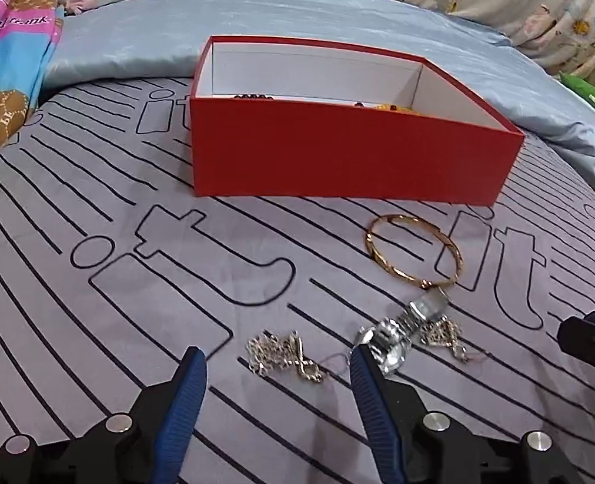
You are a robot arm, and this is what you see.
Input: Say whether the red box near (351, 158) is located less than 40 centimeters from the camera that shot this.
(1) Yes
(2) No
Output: 1
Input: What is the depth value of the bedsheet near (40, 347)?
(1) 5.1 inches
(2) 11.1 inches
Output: 1
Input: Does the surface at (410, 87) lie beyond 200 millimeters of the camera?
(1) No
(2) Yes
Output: 2
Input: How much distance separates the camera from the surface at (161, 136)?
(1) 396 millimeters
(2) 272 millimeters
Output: 2
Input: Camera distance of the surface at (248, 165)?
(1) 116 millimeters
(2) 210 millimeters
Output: 2
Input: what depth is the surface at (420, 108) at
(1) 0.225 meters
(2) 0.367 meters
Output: 2
